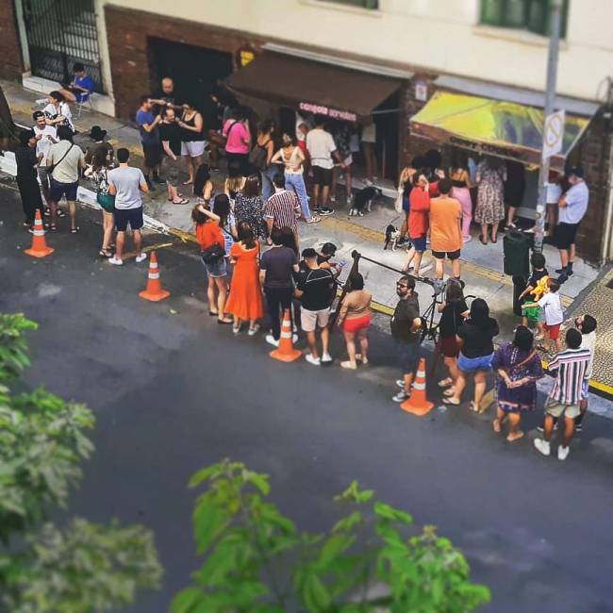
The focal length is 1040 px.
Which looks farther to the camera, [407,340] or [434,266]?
[434,266]

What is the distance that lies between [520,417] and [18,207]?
9.66 metres

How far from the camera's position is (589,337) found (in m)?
11.6

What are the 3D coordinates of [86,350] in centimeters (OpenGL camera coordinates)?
(-289, -57, -1368)

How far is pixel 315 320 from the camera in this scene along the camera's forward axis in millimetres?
13000

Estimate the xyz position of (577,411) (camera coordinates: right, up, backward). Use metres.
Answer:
(2.96, -1.15, -11.39)

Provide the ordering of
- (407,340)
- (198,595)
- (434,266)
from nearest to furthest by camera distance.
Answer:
(198,595)
(407,340)
(434,266)

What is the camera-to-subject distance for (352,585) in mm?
5957

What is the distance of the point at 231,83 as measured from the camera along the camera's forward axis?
58.1 ft

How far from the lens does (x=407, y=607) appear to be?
232 inches

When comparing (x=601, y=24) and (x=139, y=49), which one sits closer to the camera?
(x=601, y=24)

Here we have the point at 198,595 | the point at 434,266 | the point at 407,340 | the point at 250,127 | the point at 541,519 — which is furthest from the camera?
the point at 250,127

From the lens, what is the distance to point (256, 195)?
14461mm

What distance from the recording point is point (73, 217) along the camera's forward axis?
1656cm

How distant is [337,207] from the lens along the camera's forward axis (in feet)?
57.5

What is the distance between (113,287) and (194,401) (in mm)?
3230

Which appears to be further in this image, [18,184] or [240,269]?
[18,184]

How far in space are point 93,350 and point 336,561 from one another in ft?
27.3

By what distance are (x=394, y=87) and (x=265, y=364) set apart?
18.1 feet

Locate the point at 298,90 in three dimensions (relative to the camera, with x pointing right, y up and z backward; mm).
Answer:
(-131, 3534, -17047)

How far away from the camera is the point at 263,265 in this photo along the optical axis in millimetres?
13109

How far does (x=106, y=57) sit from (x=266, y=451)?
11636 millimetres

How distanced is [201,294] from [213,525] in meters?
9.18
